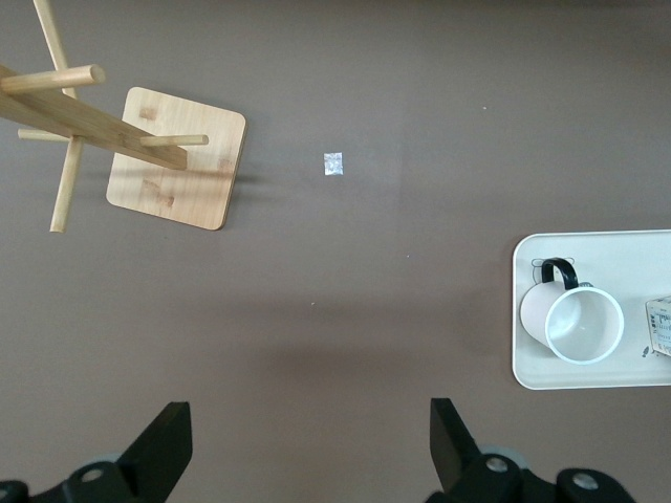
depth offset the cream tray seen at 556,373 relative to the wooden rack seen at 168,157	80 millimeters
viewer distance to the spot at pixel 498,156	548 millimeters
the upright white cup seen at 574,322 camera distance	560 millimeters
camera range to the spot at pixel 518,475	101 millimeters
